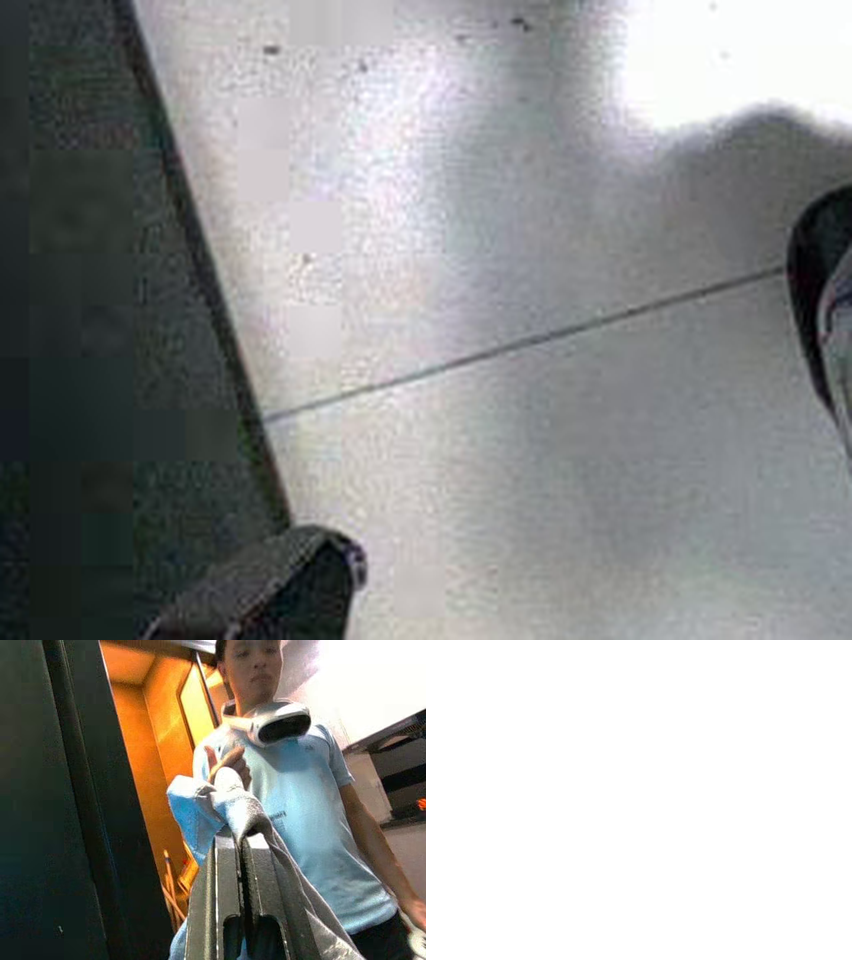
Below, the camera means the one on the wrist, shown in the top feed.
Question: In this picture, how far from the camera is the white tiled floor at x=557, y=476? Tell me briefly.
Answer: Somewhere near 64.3 cm.

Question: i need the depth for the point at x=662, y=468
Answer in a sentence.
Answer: The camera is 63.2 cm from the point at x=662, y=468.

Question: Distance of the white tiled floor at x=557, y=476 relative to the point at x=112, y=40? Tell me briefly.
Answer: Straight line: 27.8 cm.

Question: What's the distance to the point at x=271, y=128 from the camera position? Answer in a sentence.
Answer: It's about 64.1 cm away.

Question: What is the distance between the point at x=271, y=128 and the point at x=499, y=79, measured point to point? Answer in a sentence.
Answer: My estimate is 10.9 cm.

